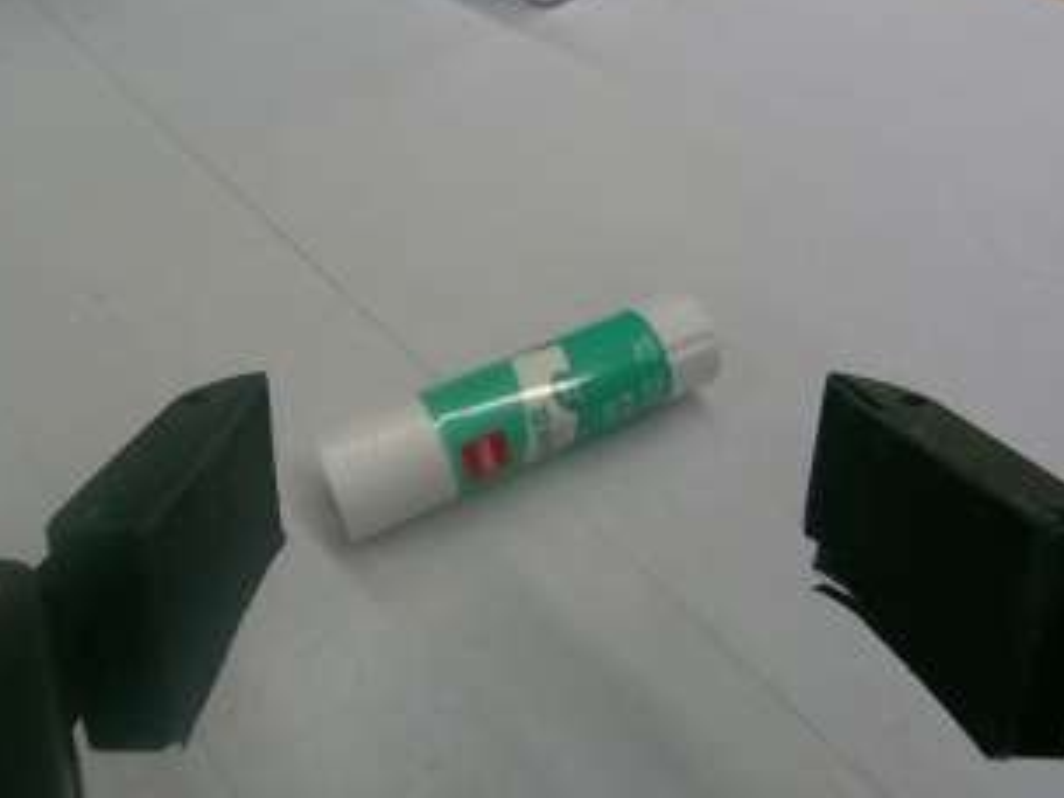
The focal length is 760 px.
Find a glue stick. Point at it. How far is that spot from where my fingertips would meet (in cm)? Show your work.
Where the fingertips would meet: pixel (534, 421), depth ≈ 11.2 cm
Glue stick: pixel (446, 439), depth ≈ 16.8 cm
Forward = object depth - fingertip depth = 16.8 - 11.2 = 5.6 cm
Right of the fingertips ≈ -1.5 cm
Down from the fingertips ≈ 0.7 cm
Distance = √(forward² + right² + down²) = √(5.6² + (-1.5)² + 0.7²) = 5.8 cm
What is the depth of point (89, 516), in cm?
6.6
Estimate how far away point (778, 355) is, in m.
0.20
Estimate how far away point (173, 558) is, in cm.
6.9
